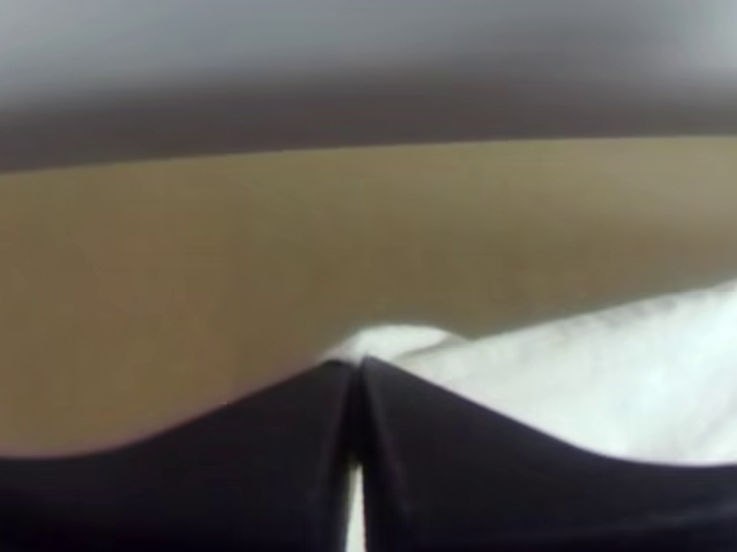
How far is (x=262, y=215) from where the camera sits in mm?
272

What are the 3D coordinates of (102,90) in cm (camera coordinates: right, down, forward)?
(-18.5, -12.6, 37.9)

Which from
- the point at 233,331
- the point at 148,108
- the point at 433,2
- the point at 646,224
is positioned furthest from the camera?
the point at 148,108

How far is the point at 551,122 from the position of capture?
48.0 centimetres

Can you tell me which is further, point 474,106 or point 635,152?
point 474,106

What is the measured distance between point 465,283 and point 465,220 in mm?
32

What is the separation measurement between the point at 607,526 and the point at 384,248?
0.763 ft

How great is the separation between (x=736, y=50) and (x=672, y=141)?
0.196 m

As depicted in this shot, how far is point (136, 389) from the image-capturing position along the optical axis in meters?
0.236

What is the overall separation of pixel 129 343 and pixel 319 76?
9.44 inches

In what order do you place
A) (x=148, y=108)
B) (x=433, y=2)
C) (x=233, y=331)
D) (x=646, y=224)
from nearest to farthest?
1. (x=233, y=331)
2. (x=646, y=224)
3. (x=433, y=2)
4. (x=148, y=108)

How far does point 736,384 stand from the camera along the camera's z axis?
0.245m

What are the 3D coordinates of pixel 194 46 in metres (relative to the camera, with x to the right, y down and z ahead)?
(-0.112, -0.146, 0.359)

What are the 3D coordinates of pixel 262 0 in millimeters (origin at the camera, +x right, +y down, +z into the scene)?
(-63, -164, 332)

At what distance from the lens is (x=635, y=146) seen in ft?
0.995

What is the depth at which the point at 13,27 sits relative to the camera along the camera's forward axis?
0.311 metres

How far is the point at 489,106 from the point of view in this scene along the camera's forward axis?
0.452 metres

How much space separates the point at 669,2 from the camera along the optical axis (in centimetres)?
35.9

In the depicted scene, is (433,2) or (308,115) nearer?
(433,2)

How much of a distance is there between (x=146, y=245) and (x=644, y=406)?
229mm

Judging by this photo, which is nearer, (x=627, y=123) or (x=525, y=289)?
(x=525, y=289)

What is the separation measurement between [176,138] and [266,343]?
255 millimetres

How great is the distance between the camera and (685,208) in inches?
11.39
